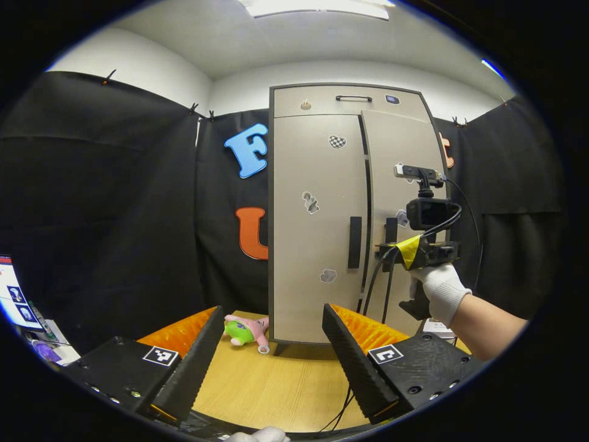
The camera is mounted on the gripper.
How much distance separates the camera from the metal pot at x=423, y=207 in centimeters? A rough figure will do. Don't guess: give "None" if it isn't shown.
None
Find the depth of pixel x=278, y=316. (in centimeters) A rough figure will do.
55
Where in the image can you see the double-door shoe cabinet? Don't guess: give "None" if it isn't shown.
x=315, y=215
